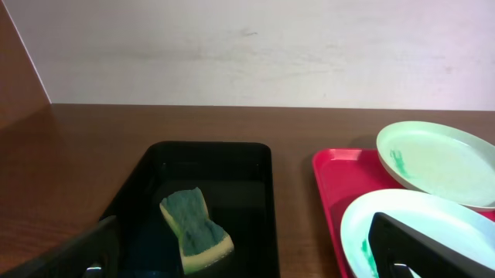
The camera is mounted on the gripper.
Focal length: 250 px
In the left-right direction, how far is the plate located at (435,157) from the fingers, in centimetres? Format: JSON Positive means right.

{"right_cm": 30.3}

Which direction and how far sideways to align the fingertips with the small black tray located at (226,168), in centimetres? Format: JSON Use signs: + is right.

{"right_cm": -3.5}

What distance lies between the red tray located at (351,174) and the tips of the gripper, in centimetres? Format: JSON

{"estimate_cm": 33.6}

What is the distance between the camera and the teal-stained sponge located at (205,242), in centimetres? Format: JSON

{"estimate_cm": 25.2}

